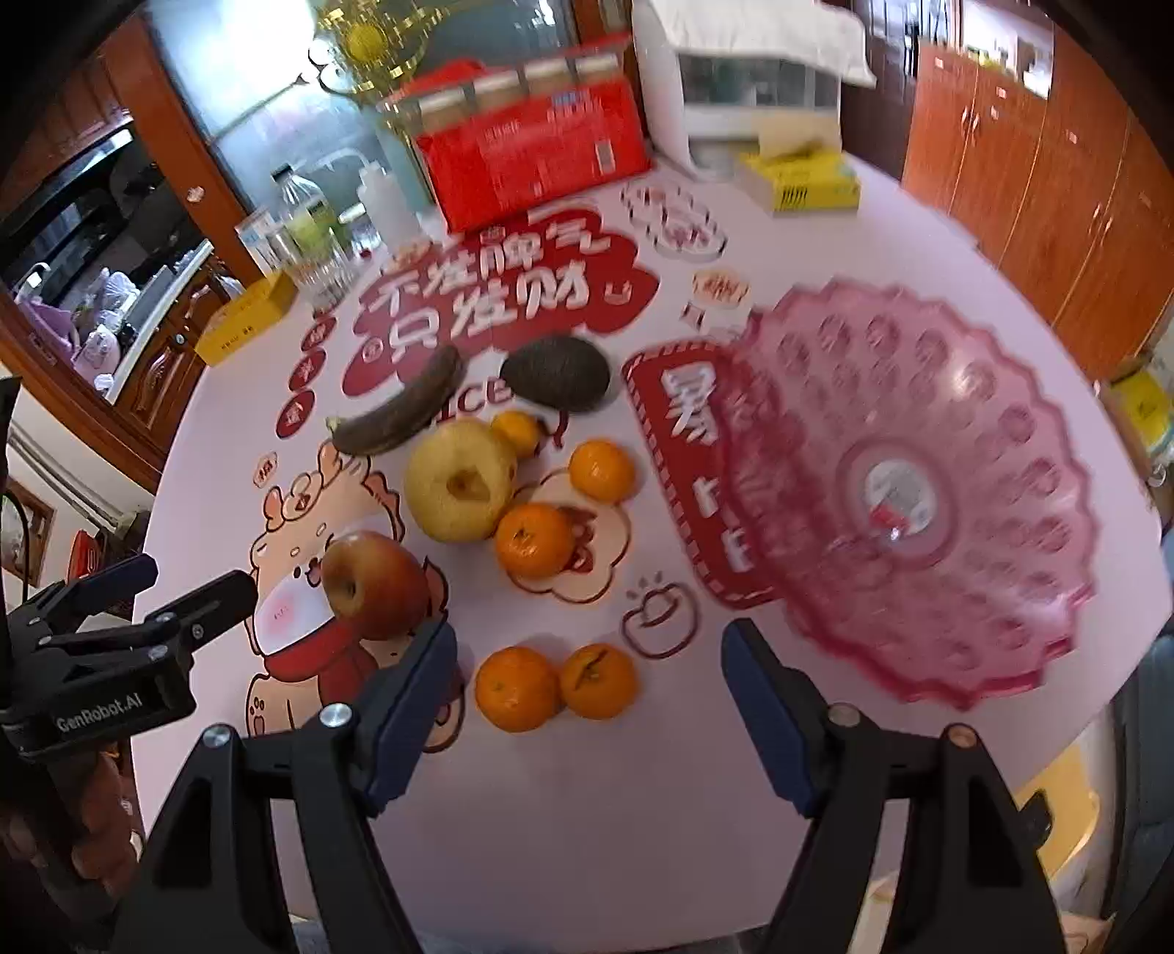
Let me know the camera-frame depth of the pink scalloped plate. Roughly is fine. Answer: The camera sees the pink scalloped plate at a depth of 0.24 metres.
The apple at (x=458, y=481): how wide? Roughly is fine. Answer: The physical width of the apple at (x=458, y=481) comes out to 0.06 metres.
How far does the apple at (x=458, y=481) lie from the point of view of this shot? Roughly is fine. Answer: The distance from the camera to the apple at (x=458, y=481) is 0.25 metres.
